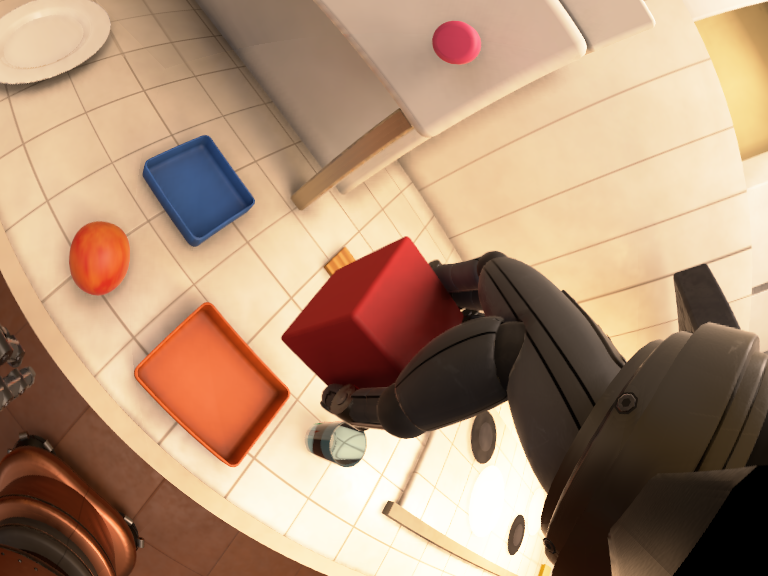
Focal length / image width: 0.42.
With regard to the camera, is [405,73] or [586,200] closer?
[405,73]

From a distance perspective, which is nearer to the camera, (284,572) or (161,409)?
(161,409)

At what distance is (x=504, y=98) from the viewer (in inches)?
21.80

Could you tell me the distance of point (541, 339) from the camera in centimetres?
6.8

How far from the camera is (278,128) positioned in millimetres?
503

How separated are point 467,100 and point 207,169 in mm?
364

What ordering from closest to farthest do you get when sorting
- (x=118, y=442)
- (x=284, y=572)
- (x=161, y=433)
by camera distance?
1. (x=161, y=433)
2. (x=118, y=442)
3. (x=284, y=572)

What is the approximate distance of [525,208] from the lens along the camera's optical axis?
0.679 m

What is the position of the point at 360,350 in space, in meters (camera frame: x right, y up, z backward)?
(-0.008, -0.021, -0.110)

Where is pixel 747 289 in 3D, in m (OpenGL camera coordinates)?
(0.943, -0.004, -0.456)

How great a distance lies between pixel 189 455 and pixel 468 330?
0.358m

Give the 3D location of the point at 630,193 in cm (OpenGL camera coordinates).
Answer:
(52.9, 20.3, -53.5)

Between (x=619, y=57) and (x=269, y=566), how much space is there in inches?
78.58

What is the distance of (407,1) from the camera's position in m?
0.155

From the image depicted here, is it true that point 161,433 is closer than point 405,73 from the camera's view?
No

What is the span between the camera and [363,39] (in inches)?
7.22

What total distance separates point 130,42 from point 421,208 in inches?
28.23

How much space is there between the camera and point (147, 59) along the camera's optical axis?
0.329 metres

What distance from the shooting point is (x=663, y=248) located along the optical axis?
0.554 m

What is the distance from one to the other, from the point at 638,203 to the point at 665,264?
0.587 ft

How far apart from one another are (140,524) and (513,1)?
5.005ft

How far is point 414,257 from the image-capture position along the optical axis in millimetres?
130

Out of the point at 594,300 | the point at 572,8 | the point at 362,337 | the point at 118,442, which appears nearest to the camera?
the point at 362,337
